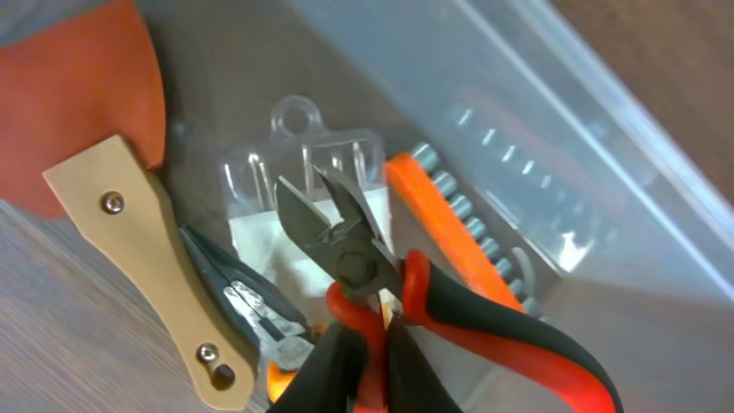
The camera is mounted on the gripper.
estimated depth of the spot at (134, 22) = 0.165 m
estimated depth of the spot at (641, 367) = 0.219 m
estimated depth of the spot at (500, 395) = 0.204 m
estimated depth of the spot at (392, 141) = 0.195 m
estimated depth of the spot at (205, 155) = 0.180 m
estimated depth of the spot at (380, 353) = 0.084 m
